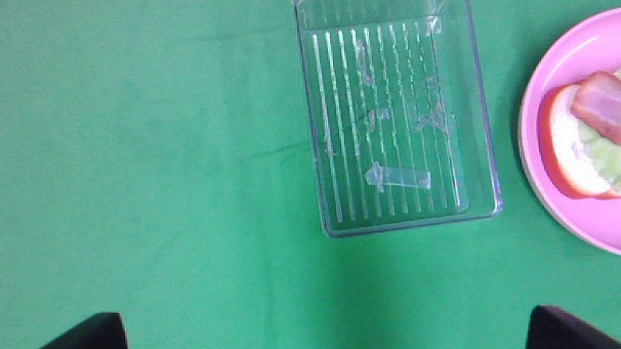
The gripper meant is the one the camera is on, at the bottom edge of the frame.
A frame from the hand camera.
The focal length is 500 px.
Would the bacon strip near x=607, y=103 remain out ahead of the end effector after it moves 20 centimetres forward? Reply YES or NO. YES.
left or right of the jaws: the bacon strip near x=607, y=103 right
